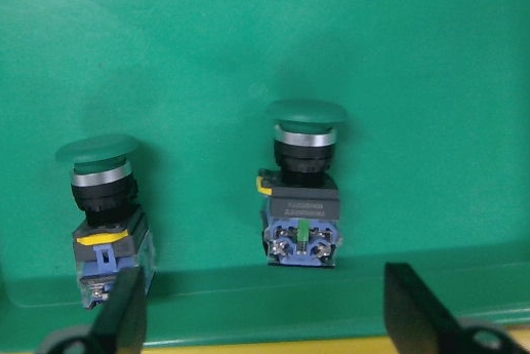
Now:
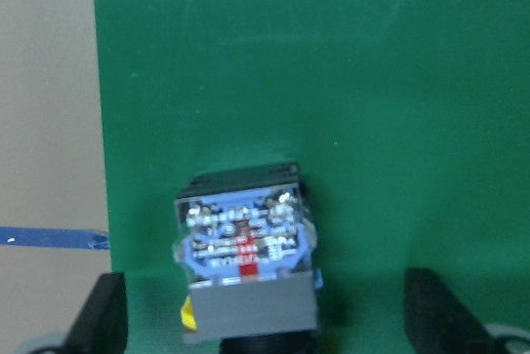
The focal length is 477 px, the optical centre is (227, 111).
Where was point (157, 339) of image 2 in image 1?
out of view
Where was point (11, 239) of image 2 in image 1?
out of view
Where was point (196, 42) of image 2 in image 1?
out of view
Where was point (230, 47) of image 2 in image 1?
out of view
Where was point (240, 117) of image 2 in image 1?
out of view
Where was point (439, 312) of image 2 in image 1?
on the gripper
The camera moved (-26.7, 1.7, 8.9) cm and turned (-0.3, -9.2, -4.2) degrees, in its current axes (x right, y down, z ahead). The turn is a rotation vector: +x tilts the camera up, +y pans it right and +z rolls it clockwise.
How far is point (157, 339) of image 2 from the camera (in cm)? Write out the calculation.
In image 1: out of view, so can't triangulate
Depth ≈ 15.7 cm
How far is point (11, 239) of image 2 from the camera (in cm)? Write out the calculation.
In image 1: out of view, so can't triangulate
Depth ≈ 24.1 cm
